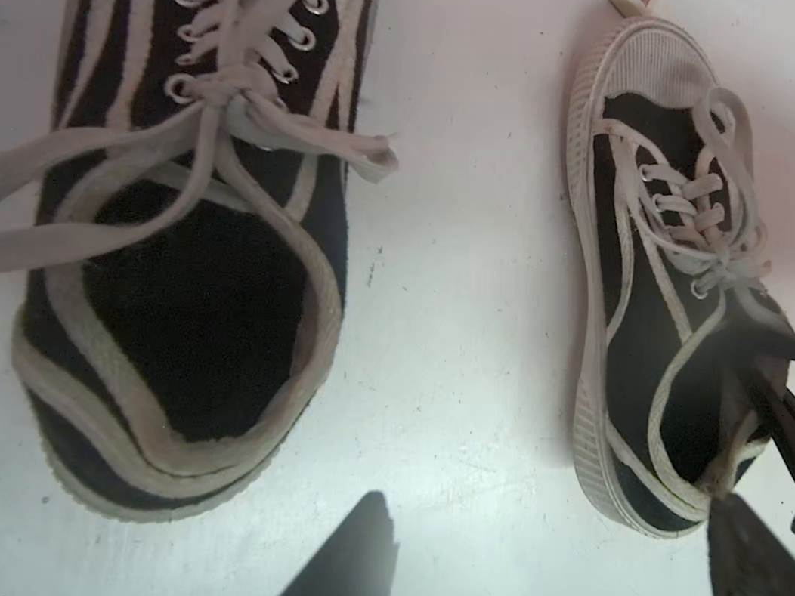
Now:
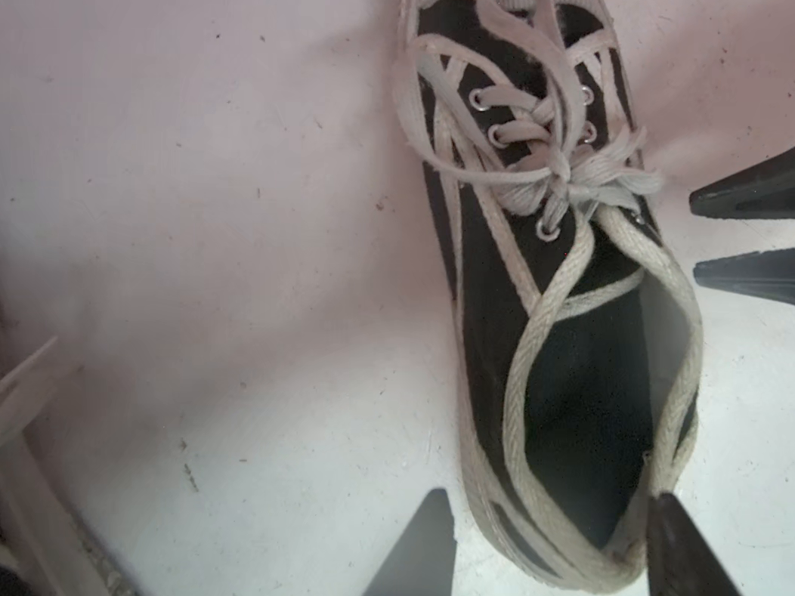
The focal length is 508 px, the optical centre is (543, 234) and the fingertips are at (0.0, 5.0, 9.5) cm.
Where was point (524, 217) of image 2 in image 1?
[684, 274]
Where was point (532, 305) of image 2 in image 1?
[685, 338]
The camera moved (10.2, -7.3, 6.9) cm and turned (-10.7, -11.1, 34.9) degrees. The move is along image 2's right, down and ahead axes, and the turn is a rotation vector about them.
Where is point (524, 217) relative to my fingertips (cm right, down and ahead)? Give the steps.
In image 1: (684, 274)
Lens distortion: small
Without the rotation = (684, 274) rotated by (10.7, 11.1, -34.9) degrees = (763, 56)
Shift in x = 763 - 524 = 239 px
Pixels from centre = 763 - 543 = 220 px
Depth = (focal length × move right - pixels from centre × move ahead) / shift = (508 × 10.2 - 220 × 6.9) / 239 = (5181.6 - 1518) / 239 = 3663.6 / 239 = 15.3 cm
Right of the camera = (x - centre x) × depth / focal length = (524 - 543) × 15.3 / 508 = -0.6 cm
Down from the camera = (y - centre y) × depth / focal length = (217 - 234) × 15.3 / 508 = -0.5 cm
From the fingertips = (right, down, depth) - fingertips = (-0.6, -0.5, 15.3) - (0.0, 5.0, 9.5) = (-0.6, -5.5, 5.8) cm
Is that point where the fingertips would close? no
